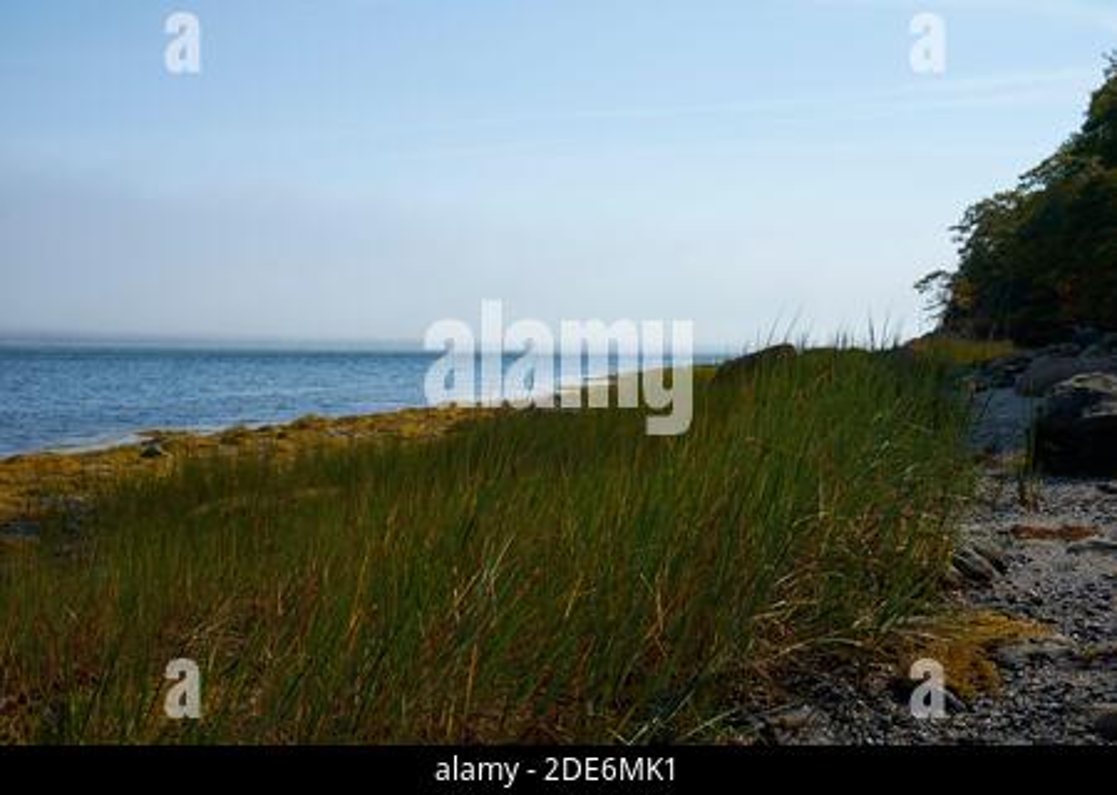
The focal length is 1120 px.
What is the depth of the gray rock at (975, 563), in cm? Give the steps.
Endpoints: (953, 552), (993, 581)
True size ≈ 25.5 cm
Size in pixels = √((993 - 953)² + (581 - 552)²) = 49 px
Depth = focal length × true size / size in pixels = 1120 × 25.5 / 49 = 582.9 cm
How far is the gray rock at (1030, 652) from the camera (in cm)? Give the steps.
Endpoints: (996, 659), (1074, 644)
True size ≈ 32.8 cm
Size in pixels = √((1074 - 996)² + (659 - 644)²) = 79 px
Depth = focal length × true size / size in pixels = 1120 × 32.8 / 79 = 465.0 cm
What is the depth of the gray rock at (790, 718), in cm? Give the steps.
Endpoints: (767, 723), (814, 713)
True size ≈ 17.0 cm
Size in pixels = √((814 - 767)² + (723 - 713)²) = 48 px
Depth = focal length × true size / size in pixels = 1120 × 17.0 / 48 = 396.7 cm
